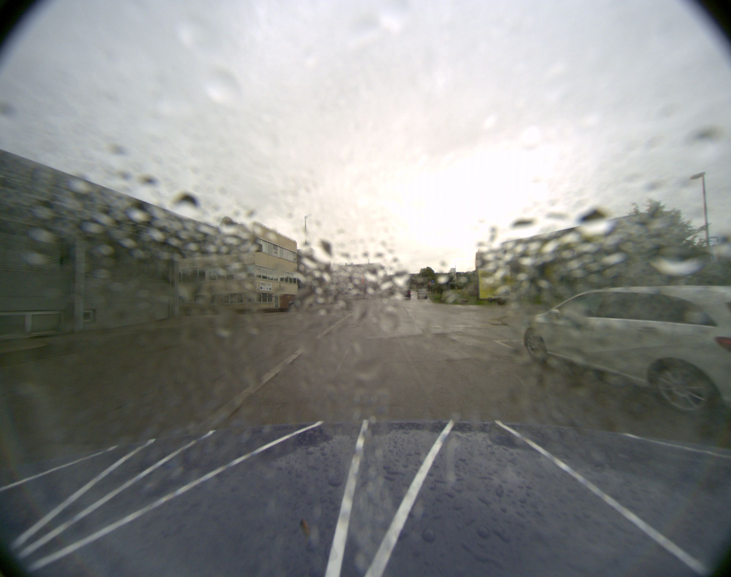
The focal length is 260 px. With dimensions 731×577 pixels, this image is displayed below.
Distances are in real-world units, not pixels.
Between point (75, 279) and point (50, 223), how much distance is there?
8.01 ft

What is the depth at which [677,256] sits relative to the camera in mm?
12166

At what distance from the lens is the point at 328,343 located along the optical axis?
830cm

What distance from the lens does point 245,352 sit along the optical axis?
23.0 feet

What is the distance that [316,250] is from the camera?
45664 millimetres

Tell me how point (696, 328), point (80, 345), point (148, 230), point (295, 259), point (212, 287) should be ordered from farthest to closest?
point (295, 259) > point (212, 287) > point (148, 230) > point (80, 345) > point (696, 328)

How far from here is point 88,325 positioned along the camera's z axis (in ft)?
38.9

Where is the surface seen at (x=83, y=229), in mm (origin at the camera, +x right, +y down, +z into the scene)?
(-12483, -2732, 11303)

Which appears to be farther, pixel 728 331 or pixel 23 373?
pixel 23 373

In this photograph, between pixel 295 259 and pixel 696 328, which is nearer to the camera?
pixel 696 328

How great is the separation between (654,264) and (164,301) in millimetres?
26606

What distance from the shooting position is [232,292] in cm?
2941

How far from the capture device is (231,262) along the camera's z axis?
97.0ft

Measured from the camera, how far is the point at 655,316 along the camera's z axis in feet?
11.5

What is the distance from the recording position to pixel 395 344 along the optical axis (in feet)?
28.2

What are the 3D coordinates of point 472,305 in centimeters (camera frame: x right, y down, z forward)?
(1140, 157, 2770)

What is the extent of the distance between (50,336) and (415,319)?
17145 mm

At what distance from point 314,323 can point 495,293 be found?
77.3 ft

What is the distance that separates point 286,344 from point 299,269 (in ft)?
124

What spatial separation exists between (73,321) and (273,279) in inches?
896

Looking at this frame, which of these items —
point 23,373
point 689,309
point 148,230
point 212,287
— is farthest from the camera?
point 212,287

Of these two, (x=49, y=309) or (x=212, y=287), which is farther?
(x=212, y=287)

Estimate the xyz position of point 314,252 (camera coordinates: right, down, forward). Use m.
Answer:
(-9.20, -6.74, 44.49)
